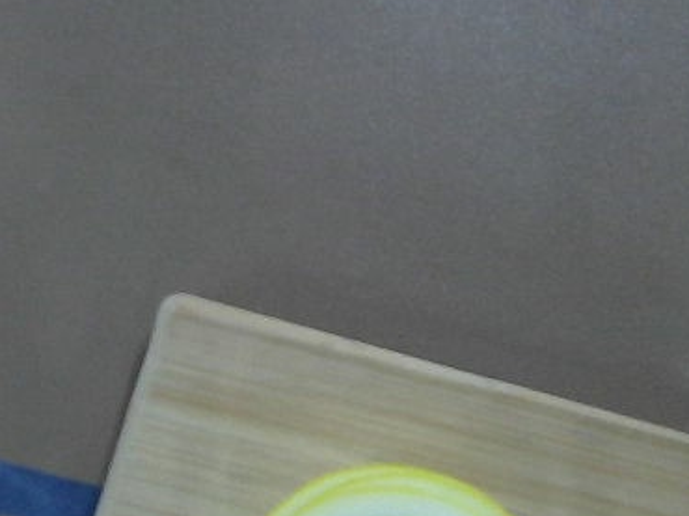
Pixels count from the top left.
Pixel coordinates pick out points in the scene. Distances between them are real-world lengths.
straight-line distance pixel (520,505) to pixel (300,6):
0.112 m
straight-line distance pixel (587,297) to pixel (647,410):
0.027 m
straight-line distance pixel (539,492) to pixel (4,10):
0.147 m
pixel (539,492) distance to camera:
0.165 m
